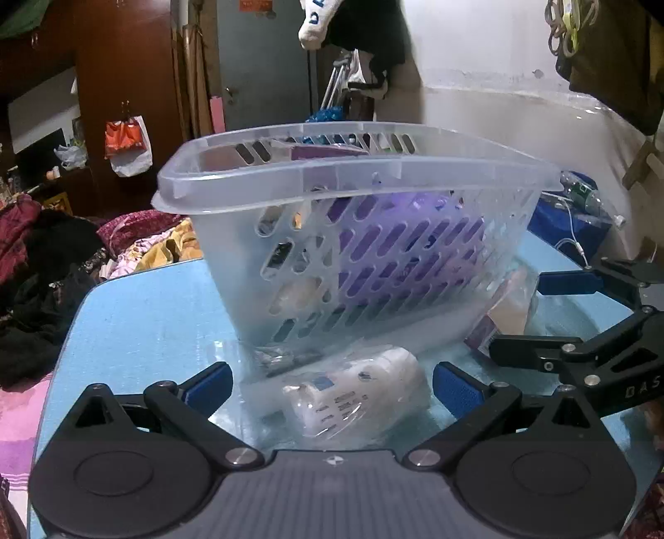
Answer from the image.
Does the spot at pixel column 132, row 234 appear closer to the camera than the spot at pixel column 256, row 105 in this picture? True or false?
true
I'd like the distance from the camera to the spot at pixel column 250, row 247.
15.0 cm
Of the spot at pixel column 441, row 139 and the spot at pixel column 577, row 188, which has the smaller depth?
the spot at pixel column 441, row 139
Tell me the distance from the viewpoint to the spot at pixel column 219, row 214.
13.5 cm
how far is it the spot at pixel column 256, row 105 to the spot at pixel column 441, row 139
239.3 cm
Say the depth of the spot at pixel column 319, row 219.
15.1 cm
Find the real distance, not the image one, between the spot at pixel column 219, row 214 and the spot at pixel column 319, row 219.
4.9 cm
